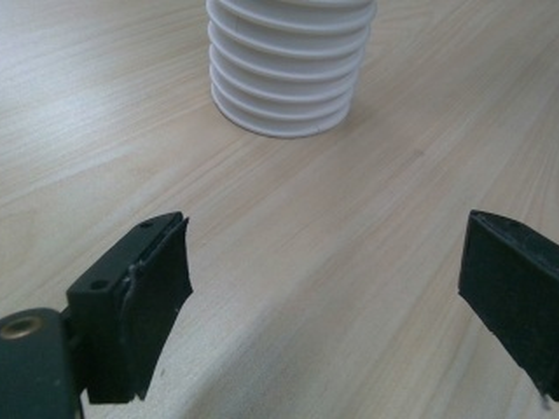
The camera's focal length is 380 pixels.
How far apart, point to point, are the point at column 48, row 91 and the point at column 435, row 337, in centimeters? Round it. 24 cm
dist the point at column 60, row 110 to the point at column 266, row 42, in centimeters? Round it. 12 cm
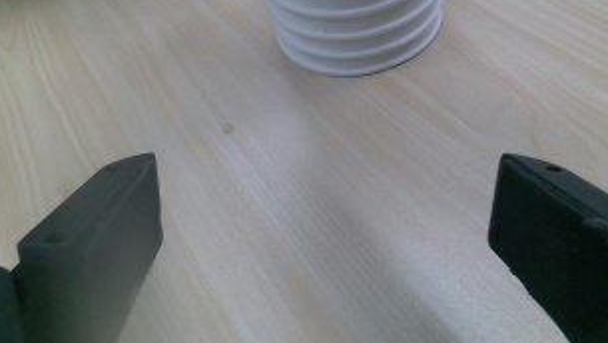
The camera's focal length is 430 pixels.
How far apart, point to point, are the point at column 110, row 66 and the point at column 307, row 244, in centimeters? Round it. 16 cm
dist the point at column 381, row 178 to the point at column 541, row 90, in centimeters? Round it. 8 cm
